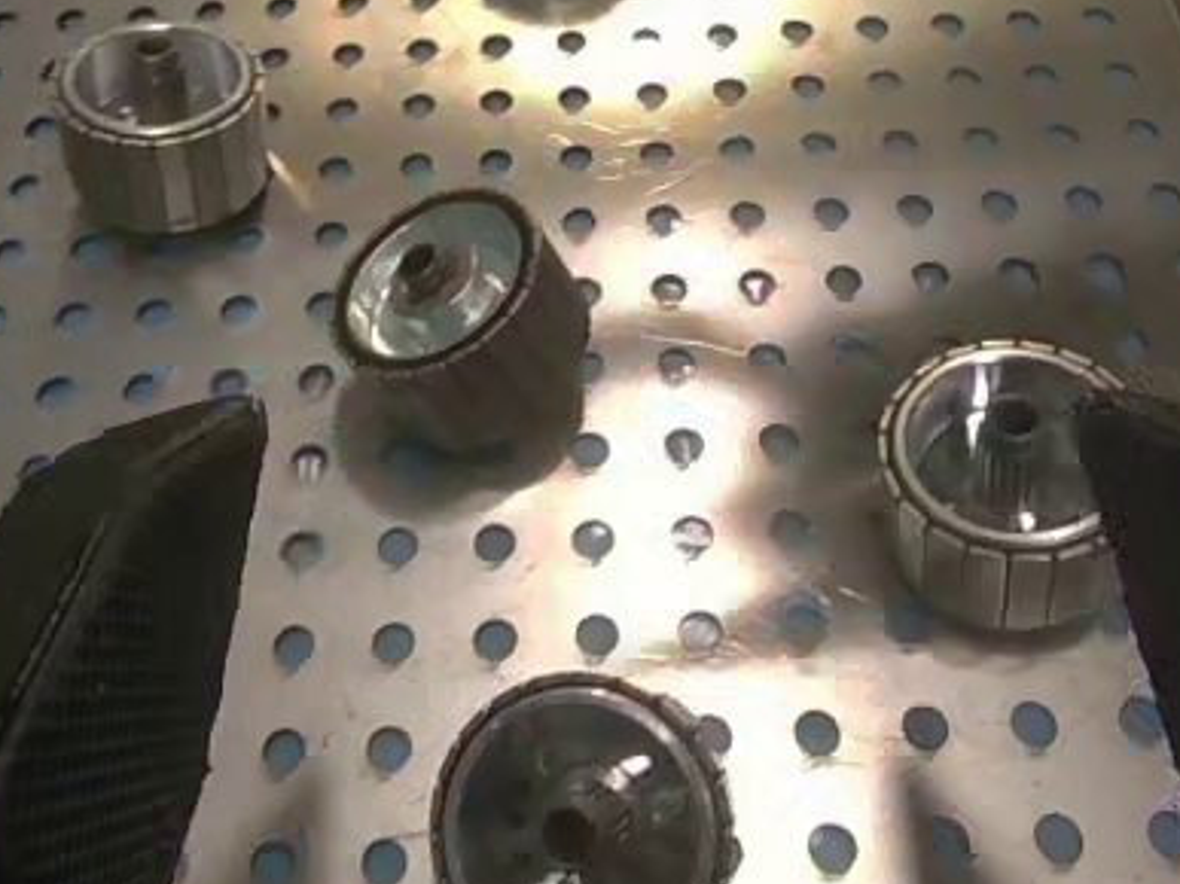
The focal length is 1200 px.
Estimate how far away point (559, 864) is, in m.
0.142
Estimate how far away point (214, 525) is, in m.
0.090
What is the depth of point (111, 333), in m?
0.209
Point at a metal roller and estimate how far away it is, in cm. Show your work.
Location: (160, 102)
Edge pixels: (155, 22), (163, 232)
Apparent size = sqrt((163 - 155)^2 + (232 - 22)^2) = 210 px
Physical size: about 3.9 cm
Depth = focal length * physical size / apparent size = 1200 * 3.9 / 210 = 22.3 cm
